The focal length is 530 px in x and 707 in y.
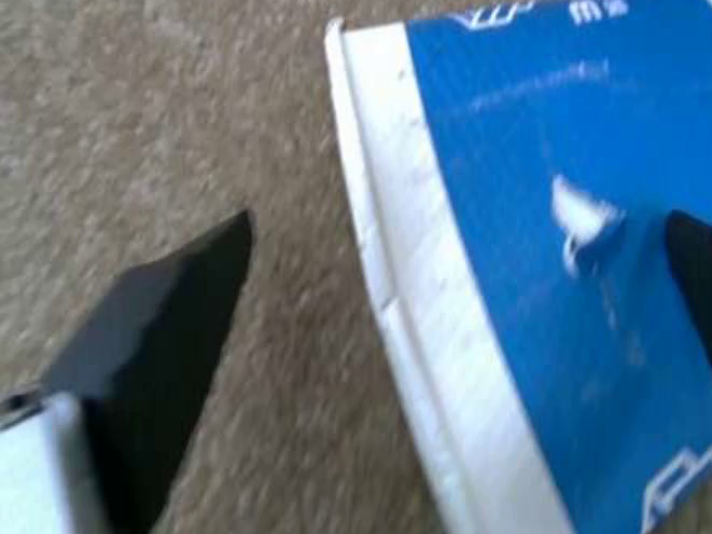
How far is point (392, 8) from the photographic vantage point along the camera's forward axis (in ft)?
0.545

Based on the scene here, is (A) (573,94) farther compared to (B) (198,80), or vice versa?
(B) (198,80)

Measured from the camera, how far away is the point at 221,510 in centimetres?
13.6

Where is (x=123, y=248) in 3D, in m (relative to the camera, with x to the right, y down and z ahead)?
(-0.066, -0.004, 0.157)

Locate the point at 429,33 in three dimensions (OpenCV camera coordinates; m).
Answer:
(0.020, -0.047, 0.136)

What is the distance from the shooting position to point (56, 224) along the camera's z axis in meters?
0.163

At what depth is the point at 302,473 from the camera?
0.136 m

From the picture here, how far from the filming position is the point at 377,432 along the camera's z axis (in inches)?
5.31

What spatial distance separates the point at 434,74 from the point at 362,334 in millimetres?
55

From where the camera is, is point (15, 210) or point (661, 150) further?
point (15, 210)

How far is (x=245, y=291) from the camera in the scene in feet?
0.491

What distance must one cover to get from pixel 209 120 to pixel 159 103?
17 mm

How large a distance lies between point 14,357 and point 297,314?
78 mm

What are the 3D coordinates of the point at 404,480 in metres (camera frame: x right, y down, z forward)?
(0.012, 0.040, 0.131)

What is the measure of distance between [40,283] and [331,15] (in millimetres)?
105

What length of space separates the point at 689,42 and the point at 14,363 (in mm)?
197

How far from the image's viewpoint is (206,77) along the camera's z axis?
0.169 m

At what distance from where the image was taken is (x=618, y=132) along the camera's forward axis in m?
0.123

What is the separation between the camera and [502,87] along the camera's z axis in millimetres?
128

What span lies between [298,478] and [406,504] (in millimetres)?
28
